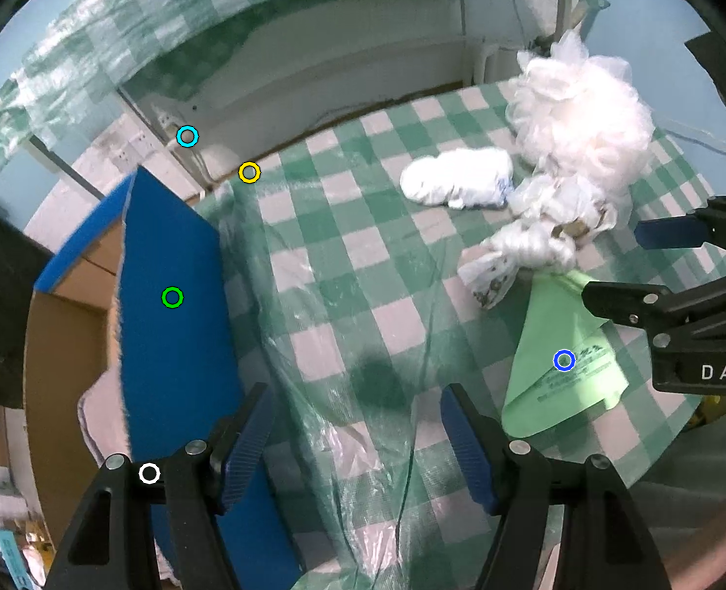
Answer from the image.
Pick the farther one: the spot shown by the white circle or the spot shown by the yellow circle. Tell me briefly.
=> the spot shown by the yellow circle
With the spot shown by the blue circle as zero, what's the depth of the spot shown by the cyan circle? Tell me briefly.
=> Estimated 17.9 in.
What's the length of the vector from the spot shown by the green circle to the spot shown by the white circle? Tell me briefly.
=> About 5.0 in apart.
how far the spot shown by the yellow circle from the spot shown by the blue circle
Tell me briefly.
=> ~12.6 in
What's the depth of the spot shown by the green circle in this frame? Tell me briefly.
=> The camera is 6.3 in from the spot shown by the green circle.
